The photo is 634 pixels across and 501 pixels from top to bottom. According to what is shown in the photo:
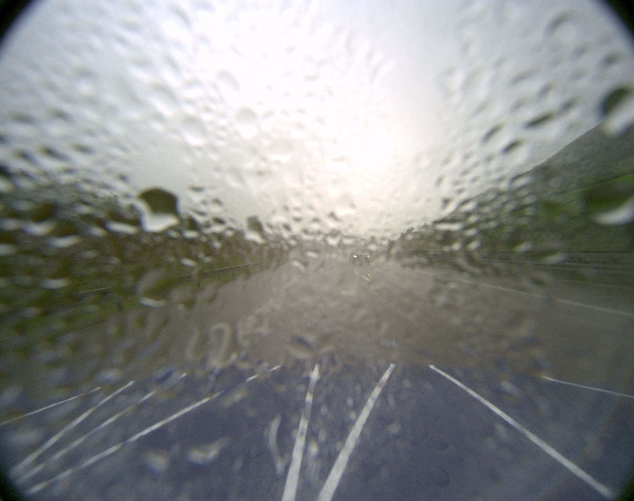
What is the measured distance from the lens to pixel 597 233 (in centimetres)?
2820

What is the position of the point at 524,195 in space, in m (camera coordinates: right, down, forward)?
(43.59, -12.13, 47.13)

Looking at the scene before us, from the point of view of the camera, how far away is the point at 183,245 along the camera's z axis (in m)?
20.4

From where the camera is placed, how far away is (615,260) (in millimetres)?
7871

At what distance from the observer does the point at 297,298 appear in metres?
7.71

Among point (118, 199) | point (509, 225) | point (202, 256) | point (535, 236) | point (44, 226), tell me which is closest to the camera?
point (44, 226)

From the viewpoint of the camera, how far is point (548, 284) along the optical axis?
9977mm

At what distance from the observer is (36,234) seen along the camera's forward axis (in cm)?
1034

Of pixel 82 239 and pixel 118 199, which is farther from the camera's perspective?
pixel 118 199

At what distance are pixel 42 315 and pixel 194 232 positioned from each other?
66.2ft

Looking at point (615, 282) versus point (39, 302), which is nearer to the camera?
point (39, 302)

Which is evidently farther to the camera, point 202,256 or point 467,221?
point 467,221

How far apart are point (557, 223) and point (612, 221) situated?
609cm

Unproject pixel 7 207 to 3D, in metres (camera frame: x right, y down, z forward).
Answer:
(-14.08, -2.06, 10.07)

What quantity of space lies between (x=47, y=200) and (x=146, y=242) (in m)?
5.42

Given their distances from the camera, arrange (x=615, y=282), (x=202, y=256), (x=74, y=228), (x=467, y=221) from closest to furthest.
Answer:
(x=615, y=282), (x=74, y=228), (x=202, y=256), (x=467, y=221)

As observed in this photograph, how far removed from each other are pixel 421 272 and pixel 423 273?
2.39 feet

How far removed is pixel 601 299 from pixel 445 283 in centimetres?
507

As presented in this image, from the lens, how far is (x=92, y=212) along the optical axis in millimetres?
12734

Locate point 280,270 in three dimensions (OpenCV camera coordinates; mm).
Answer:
(-3337, 1524, 19746)

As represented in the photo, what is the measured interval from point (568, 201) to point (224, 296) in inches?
4544

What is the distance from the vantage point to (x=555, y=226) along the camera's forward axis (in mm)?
34240

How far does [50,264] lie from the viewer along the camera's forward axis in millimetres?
9038
